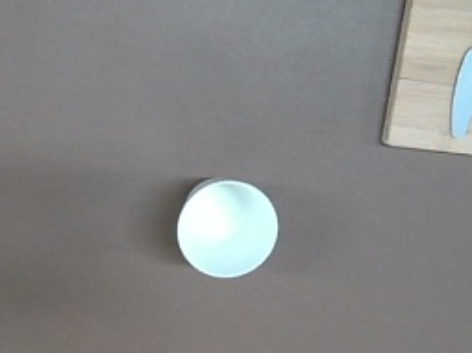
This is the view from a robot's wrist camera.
Q1. Report the depth value at the white cup located at column 228, row 224. In cm, please. Just the number.
A1. 61.2

Q2. What width must the gripper clear to close on the white cup located at column 228, row 224? In cm, please. Just the number.
A2. 7.8

